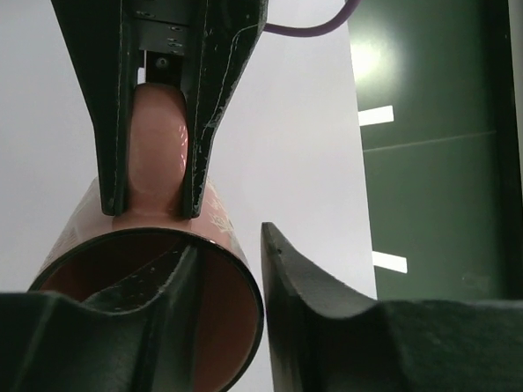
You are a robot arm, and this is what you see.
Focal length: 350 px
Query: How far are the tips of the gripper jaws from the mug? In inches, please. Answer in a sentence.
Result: From the fingertips, the distance to the mug comes to 2.5 inches.
